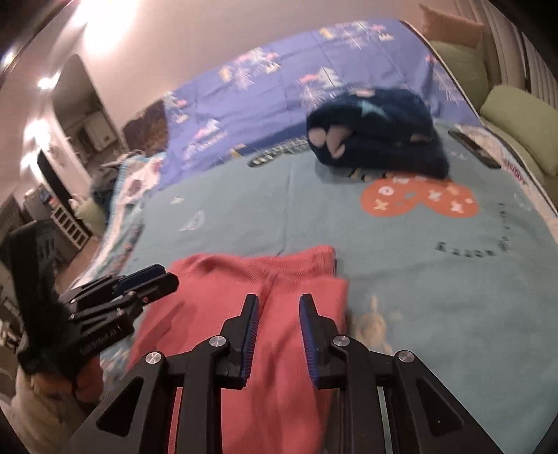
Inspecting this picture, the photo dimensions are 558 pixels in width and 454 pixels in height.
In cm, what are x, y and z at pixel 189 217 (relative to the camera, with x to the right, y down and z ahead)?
(-16.2, -5.0, 35.5)

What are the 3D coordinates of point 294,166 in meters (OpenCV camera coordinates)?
(0.024, -0.132, 0.342)

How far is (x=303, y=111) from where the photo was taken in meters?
0.64

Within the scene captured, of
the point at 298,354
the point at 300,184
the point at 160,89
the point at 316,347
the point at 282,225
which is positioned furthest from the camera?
the point at 160,89

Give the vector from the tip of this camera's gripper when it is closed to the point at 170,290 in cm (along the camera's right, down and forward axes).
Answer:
(-9.8, 0.4, 4.0)

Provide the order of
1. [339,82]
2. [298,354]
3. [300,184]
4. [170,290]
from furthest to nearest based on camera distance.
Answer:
1. [339,82]
2. [300,184]
3. [170,290]
4. [298,354]

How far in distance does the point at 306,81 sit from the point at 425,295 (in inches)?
35.05

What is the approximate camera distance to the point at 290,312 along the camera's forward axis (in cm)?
14.8

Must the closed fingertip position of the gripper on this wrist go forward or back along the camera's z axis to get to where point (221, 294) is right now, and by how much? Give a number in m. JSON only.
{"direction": "forward", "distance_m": 0.054}

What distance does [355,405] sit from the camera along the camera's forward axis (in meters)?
0.05

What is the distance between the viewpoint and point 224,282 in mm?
191

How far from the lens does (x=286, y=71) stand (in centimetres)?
73.2

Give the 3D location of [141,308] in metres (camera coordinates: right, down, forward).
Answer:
(-0.110, 0.050, 0.139)

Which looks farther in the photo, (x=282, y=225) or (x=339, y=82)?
(x=339, y=82)

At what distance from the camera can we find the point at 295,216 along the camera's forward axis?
0.25 meters

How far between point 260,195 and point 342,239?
159 millimetres

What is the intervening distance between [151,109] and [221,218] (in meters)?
1.28

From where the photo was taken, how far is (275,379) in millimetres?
115

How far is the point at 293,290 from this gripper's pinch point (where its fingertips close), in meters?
0.04

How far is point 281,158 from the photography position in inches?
15.17

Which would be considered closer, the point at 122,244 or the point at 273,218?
the point at 273,218

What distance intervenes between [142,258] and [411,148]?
18.14 inches

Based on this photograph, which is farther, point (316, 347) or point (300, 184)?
point (300, 184)

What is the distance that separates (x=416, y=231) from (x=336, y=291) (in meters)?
0.11

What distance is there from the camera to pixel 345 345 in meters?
0.07

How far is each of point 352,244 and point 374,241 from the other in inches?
0.83

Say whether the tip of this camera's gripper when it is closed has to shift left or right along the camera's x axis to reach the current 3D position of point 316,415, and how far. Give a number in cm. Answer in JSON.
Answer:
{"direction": "right", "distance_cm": 1.9}
